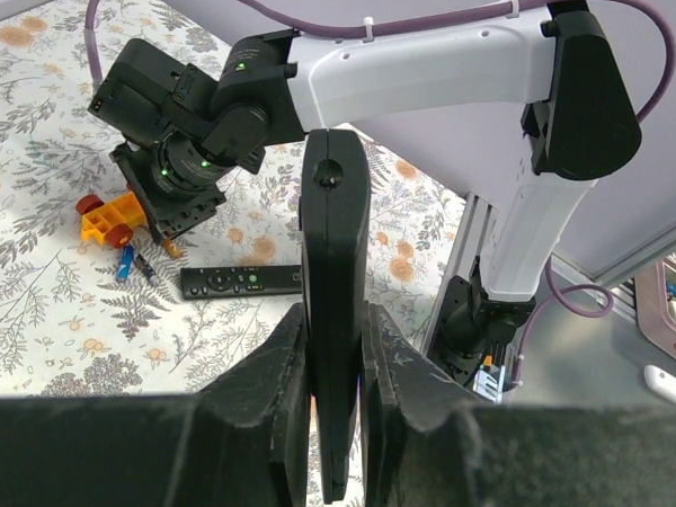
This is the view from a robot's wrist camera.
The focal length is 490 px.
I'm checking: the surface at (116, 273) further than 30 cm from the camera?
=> Yes
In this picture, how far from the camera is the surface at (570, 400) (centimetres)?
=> 69.4 cm
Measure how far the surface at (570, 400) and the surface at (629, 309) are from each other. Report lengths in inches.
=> 11.7 in
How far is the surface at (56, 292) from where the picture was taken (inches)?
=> 19.2 in
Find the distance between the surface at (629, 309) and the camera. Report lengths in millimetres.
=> 881 mm
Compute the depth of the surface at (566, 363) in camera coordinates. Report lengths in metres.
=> 0.733 m
